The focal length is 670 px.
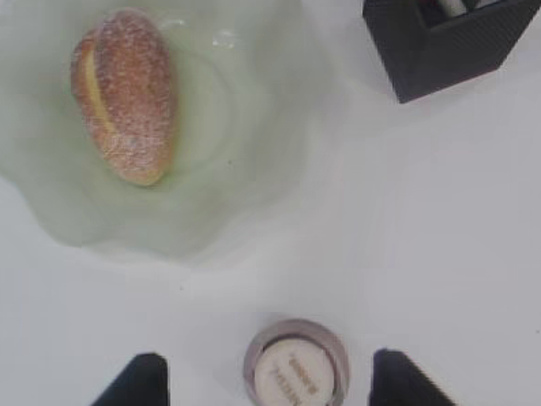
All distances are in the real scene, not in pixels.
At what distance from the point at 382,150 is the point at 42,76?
0.23 metres

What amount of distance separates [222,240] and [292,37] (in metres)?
0.14

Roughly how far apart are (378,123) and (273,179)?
0.08 meters

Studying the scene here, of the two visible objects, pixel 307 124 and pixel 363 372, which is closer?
pixel 363 372

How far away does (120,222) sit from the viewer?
431 millimetres

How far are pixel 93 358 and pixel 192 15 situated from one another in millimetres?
241

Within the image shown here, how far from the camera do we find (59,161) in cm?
42.9

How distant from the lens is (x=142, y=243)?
440 millimetres

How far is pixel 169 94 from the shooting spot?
412 mm

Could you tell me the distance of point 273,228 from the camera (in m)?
0.44

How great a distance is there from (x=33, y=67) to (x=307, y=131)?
18.4 cm

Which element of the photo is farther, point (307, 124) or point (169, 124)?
point (307, 124)

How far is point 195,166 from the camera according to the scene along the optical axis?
451 millimetres

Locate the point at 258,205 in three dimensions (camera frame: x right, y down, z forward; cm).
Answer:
(-0.8, 0.1, 44.6)

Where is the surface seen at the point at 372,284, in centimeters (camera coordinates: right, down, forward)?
(6.6, 5.2, 43.1)

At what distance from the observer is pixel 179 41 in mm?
472

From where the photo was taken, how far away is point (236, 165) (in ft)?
1.48

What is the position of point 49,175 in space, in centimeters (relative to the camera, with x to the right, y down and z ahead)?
(-13.8, -1.7, 41.9)

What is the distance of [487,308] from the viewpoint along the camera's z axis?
424 millimetres

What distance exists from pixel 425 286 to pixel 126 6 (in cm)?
27.5
